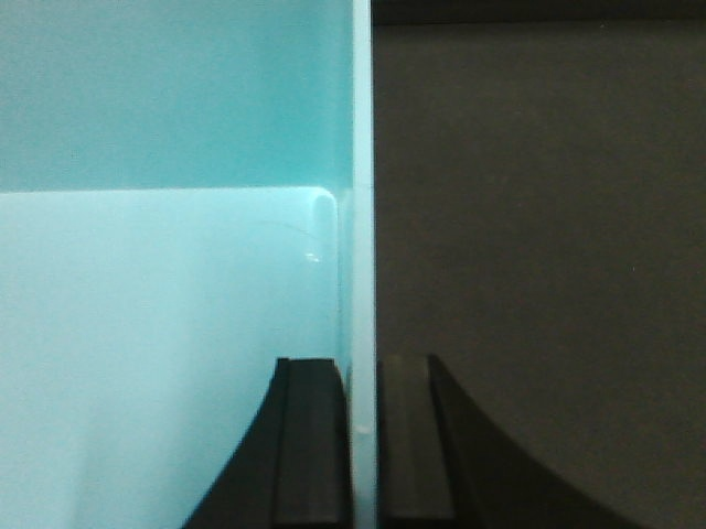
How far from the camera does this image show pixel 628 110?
2.373 feet

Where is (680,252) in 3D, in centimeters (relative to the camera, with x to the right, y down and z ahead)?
(34.3, 0.7, 58.1)

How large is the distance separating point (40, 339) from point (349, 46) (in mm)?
154

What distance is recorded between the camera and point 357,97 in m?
0.138

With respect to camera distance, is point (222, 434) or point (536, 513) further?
point (222, 434)

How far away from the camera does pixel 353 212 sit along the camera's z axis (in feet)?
0.417

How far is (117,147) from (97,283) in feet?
0.196

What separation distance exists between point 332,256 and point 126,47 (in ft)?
0.366

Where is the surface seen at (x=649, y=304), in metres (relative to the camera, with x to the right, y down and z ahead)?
(0.290, 0.057, 0.543)

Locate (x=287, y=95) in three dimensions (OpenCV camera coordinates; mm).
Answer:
(-27, -61, 220)

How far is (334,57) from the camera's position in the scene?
7.66 inches

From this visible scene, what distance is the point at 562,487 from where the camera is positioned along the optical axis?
73 millimetres

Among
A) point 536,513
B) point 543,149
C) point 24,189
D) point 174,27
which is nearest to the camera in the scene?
point 536,513

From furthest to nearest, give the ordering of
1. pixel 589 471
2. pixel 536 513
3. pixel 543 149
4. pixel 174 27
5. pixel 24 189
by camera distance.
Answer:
pixel 543 149, pixel 589 471, pixel 24 189, pixel 174 27, pixel 536 513

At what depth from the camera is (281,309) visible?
0.212 meters

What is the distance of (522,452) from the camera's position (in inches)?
3.27

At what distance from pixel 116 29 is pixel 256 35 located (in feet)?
0.167

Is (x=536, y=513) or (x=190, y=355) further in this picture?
(x=190, y=355)

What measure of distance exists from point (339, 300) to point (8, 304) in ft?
0.402

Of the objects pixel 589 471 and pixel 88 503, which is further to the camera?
pixel 589 471

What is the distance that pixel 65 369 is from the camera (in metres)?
0.203

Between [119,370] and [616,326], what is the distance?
1.544ft

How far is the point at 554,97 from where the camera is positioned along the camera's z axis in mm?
746
